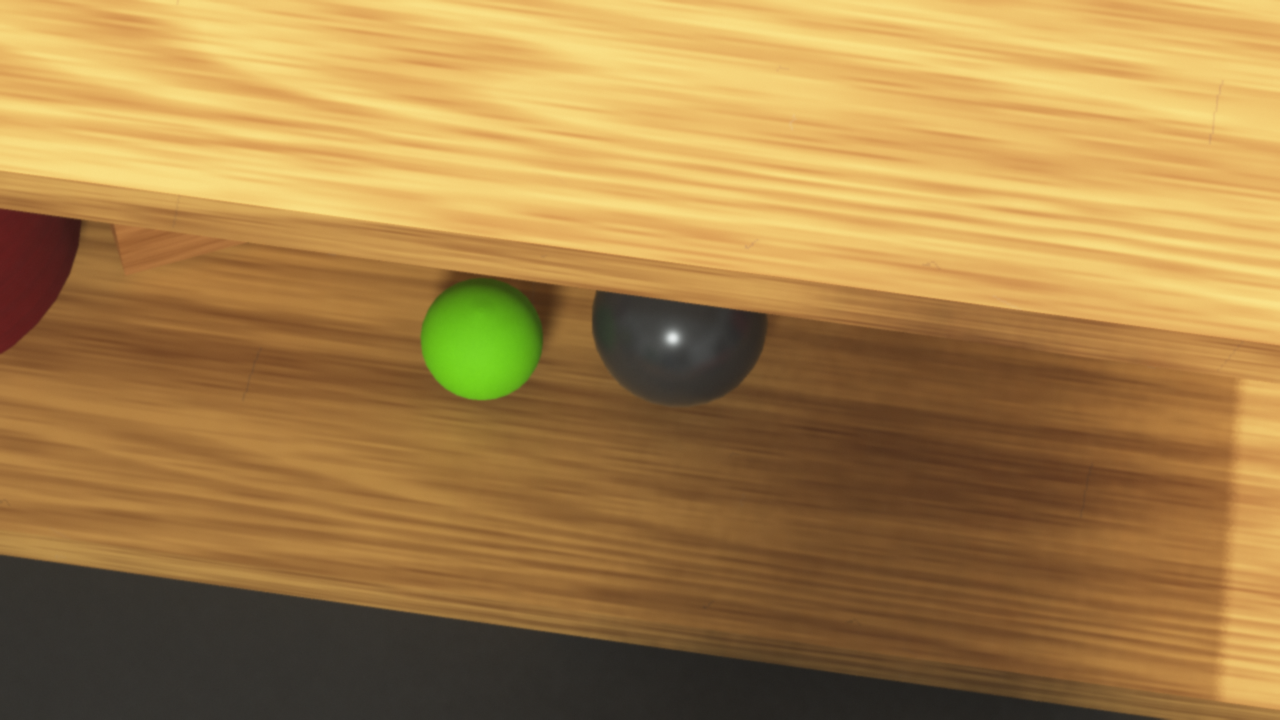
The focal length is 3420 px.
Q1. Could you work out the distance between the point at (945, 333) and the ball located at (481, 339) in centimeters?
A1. Approx. 16.6 cm.

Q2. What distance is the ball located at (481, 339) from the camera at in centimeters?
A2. Approx. 76.1 cm.

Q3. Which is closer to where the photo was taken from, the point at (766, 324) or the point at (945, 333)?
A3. The point at (945, 333).

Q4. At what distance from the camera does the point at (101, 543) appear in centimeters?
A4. Approx. 76.5 cm.

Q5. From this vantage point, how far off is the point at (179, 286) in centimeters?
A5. Approx. 79.5 cm.

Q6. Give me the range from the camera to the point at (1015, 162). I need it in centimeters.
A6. Approx. 62.5 cm.

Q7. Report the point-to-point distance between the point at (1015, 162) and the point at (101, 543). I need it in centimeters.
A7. Approx. 24.7 cm.

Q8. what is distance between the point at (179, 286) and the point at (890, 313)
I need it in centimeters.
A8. Approx. 23.3 cm.

